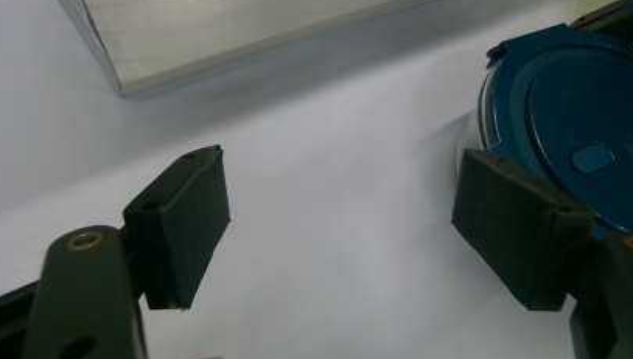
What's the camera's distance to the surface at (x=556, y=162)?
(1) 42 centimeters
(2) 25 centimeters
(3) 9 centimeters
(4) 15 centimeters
4
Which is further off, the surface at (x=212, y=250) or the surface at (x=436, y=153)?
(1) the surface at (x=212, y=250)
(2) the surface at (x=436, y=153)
2
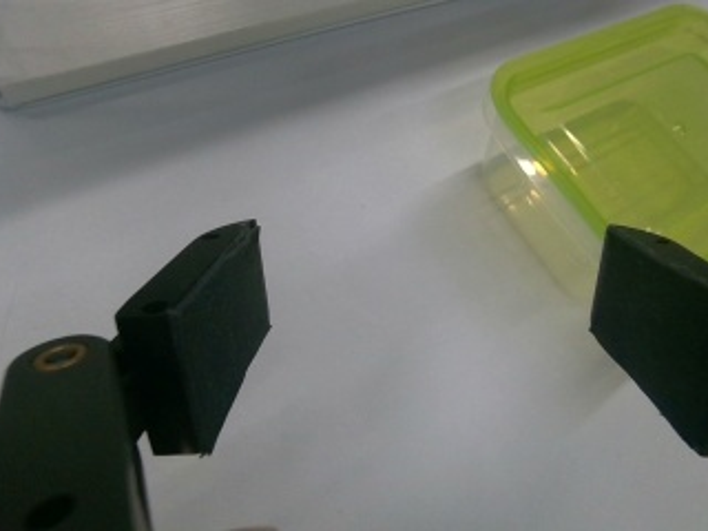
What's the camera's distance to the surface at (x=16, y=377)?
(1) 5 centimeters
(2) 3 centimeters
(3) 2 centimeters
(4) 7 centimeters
4
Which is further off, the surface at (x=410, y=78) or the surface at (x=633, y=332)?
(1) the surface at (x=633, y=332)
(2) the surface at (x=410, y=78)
2
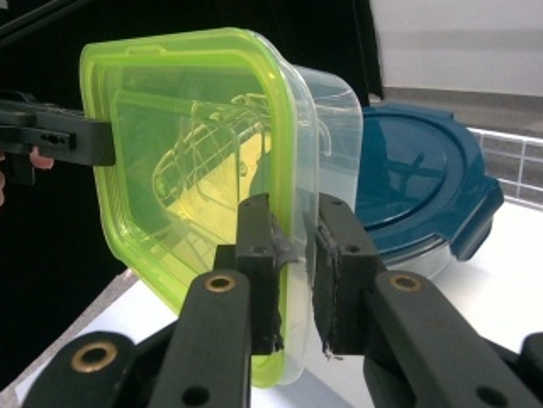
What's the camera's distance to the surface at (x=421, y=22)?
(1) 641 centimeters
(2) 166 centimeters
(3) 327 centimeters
2
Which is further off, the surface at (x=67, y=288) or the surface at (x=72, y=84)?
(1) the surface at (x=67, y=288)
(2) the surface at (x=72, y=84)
1
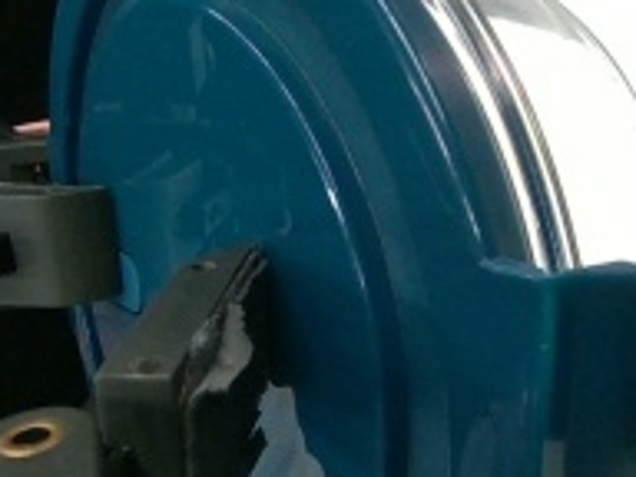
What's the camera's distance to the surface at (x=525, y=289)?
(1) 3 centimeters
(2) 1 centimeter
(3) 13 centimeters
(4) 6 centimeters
4
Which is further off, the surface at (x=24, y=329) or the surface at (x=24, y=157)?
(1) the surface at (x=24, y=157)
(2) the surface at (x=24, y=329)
2
